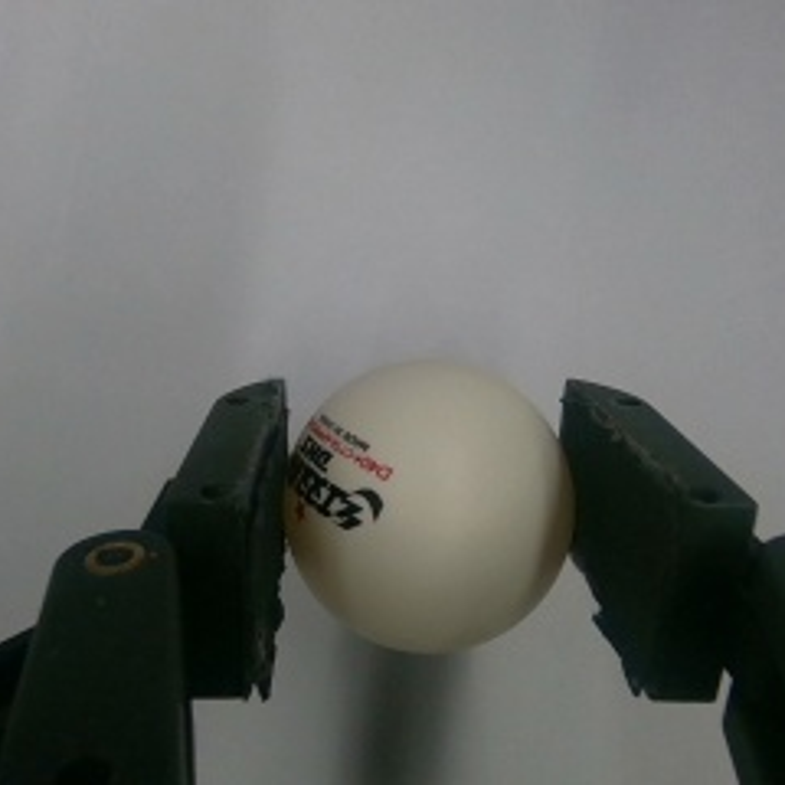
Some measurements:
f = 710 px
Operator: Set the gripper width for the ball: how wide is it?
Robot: about 3.3 cm
